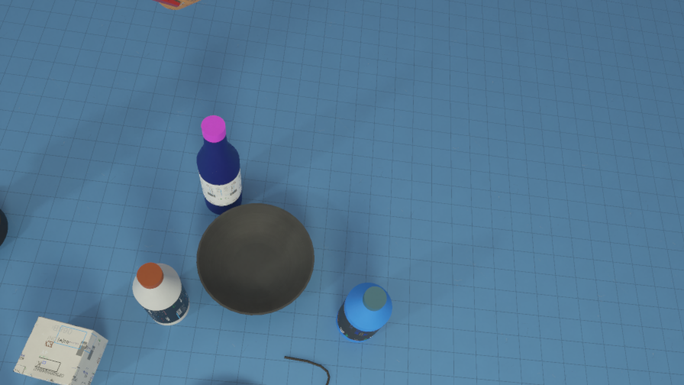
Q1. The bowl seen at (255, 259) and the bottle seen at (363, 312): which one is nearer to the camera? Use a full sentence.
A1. In the comparison between the bowl seen at (255, 259) and the bottle seen at (363, 312), the closer to the camera is the bottle.

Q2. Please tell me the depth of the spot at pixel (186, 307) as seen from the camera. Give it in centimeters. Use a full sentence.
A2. In camera coordinates, the spot at pixel (186, 307) has a depth of 81.1cm.

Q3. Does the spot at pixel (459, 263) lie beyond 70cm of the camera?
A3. yep

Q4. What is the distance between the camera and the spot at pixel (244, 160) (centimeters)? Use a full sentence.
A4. From where the picture was taken, the spot at pixel (244, 160) is about 94.8cm away.

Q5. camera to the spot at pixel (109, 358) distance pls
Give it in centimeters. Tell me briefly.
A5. The spot at pixel (109, 358) sits 79.1cm from the camera.

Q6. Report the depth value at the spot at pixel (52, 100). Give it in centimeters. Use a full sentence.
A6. The spot at pixel (52, 100) lies at roughly 94.5cm from the camera.

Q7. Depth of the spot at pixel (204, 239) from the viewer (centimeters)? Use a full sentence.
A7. From where the picture was taken, the spot at pixel (204, 239) is about 83.5cm away.

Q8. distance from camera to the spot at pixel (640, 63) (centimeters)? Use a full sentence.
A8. The z-distance from the camera to the spot at pixel (640, 63) is 116.4cm.

